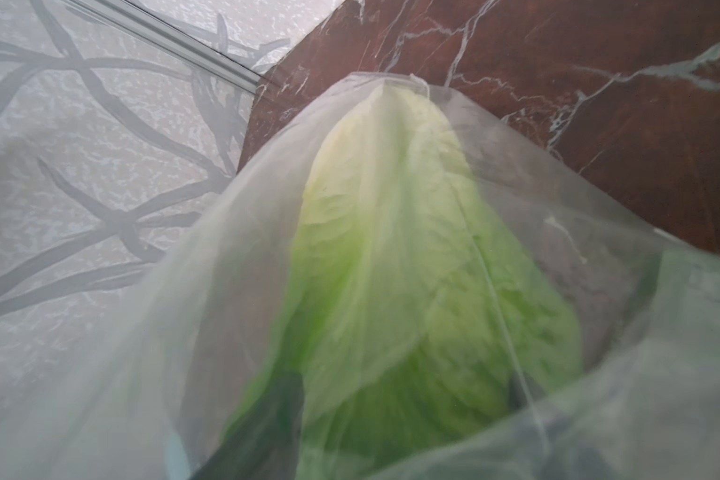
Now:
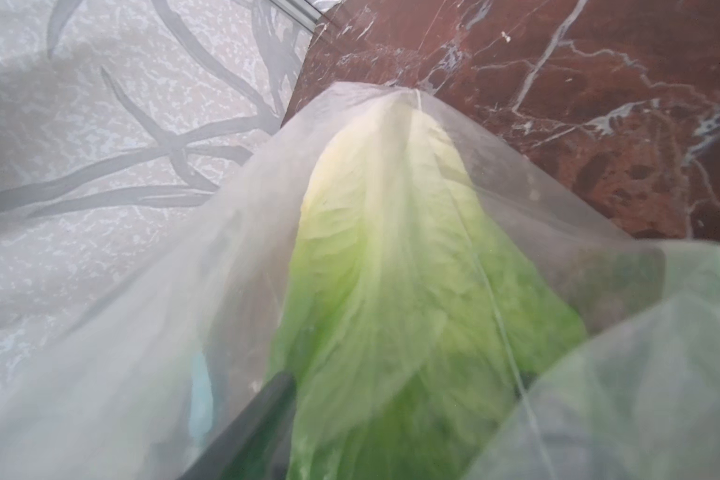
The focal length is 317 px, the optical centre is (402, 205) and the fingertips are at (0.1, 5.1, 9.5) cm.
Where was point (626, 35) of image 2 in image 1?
[497, 64]
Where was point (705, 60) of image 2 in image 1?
[548, 76]
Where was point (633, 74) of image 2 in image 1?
[505, 93]
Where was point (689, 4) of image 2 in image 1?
[532, 38]
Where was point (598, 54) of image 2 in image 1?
[480, 82]
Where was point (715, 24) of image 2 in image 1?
[550, 50]
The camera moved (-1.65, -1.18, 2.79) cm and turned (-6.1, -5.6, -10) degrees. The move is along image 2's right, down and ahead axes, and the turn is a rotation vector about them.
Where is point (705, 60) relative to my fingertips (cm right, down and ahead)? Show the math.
In image 1: (548, 76)
Lens distortion: small
With the camera's turn undone = (548, 76) rotated by (6.1, 5.6, 10) degrees = (622, 60)
Disparity in x = 622 − 705 = -83 px
Pixels from centre = 622 − 402 = 220 px
Depth = (focal length × move right − pixels from centre × move ahead) ÷ disparity = (317 × (-1.65) − 220 × 2.79) ÷ (-83) = (-523.05 − 613.8) ÷ (-83) = -1136.85 ÷ (-83) = 13.7 cm
Right of the camera ≈ 13.1 cm
Down from the camera ≈ -5.9 cm
Offset = (right, down, depth) − fingertips = (13.1, -5.9, 13.7) − (0.1, 5.1, 9.5) = (13.0, -11.0, 4.2) cm
Between the fingers? no
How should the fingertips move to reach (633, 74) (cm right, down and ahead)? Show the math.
In image 1: (505, 93)
Lens distortion: small
With the camera's turn undone = (505, 93) rotated by (6.1, 5.6, 10) degrees = (569, 72)
Disparity in x = 569 − 633 = -64 px
Pixels from centre = 569 − 402 = 167 px
Depth = (focal length × move right − pixels from centre × move ahead) ÷ disparity = (317 × (-1.65) − 167 × 2.79) ÷ (-64) = (-523.05 − 465.93) ÷ (-64) = -988.98 ÷ (-64) = 15.5 cm
Right of the camera ≈ 11.3 cm
Down from the camera ≈ -6.0 cm
Offset = (right, down, depth) − fingertips = (11.3, -6.0, 15.5) − (0.1, 5.1, 9.5) = (11.2, -11.1, 6.0) cm
Between the fingers? no
